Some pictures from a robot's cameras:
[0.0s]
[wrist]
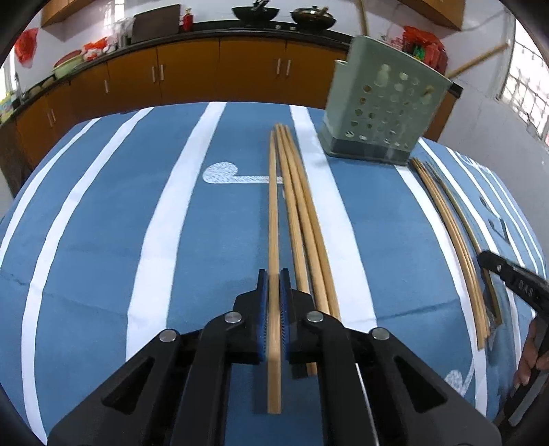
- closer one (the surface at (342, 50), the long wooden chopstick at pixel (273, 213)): the long wooden chopstick at pixel (273, 213)
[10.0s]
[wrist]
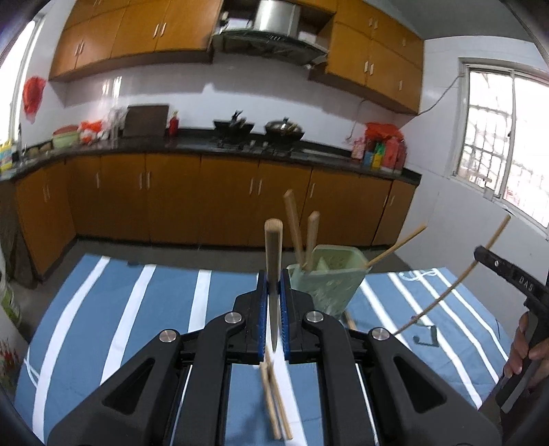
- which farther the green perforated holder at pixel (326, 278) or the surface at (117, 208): the surface at (117, 208)
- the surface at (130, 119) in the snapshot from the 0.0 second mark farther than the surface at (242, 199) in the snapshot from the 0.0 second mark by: 0.084 m
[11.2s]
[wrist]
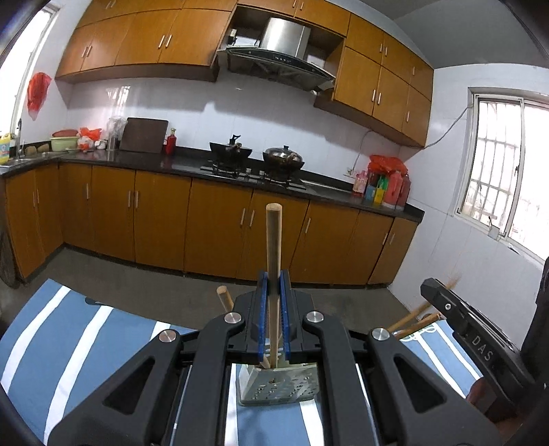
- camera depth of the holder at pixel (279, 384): 0.209 m
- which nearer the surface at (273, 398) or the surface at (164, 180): the surface at (273, 398)
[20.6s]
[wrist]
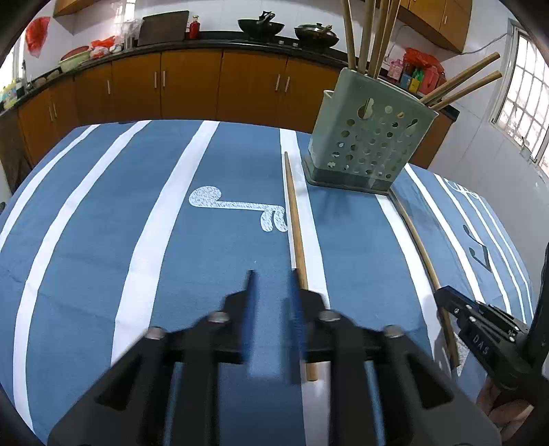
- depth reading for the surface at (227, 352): 0.063 m
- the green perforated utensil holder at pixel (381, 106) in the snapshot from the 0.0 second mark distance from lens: 0.177 m
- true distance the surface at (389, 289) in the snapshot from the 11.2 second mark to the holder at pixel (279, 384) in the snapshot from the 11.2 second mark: 2.099 m
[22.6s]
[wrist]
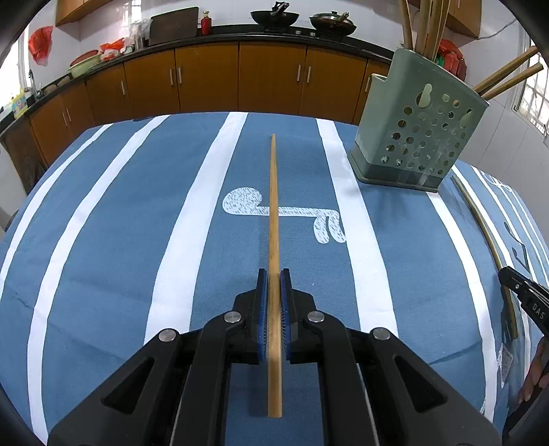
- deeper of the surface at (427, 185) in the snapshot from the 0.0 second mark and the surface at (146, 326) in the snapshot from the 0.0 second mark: the surface at (427, 185) in the snapshot from the 0.0 second mark
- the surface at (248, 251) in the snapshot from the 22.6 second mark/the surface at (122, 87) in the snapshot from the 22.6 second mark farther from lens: the surface at (122, 87) in the snapshot from the 22.6 second mark
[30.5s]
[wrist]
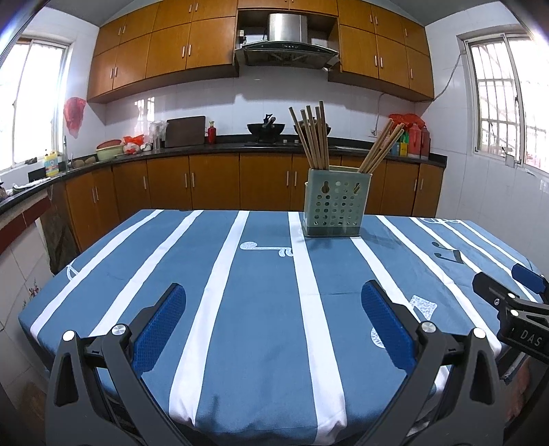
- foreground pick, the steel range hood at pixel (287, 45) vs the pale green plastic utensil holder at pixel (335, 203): the pale green plastic utensil holder
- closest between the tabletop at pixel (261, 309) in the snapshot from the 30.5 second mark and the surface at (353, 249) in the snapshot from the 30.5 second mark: the tabletop at pixel (261, 309) in the snapshot from the 30.5 second mark
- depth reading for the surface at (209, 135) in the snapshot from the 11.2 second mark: 1.595 m
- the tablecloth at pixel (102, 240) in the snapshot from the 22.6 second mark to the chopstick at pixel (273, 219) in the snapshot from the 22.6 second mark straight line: 0.144 m
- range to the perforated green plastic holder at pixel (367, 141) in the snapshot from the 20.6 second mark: 0.206 m
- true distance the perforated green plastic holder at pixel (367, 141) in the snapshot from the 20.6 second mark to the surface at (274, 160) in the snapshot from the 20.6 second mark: 0.121 m
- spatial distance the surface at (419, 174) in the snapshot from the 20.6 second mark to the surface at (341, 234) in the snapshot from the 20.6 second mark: 0.318 m
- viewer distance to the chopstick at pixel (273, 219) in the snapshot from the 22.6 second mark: 0.155 m
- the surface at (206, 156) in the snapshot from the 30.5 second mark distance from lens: 1.421 m
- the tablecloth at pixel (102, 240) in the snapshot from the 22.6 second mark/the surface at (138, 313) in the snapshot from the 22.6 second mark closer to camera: the surface at (138, 313) in the snapshot from the 22.6 second mark
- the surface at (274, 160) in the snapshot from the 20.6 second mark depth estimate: 0.269 m
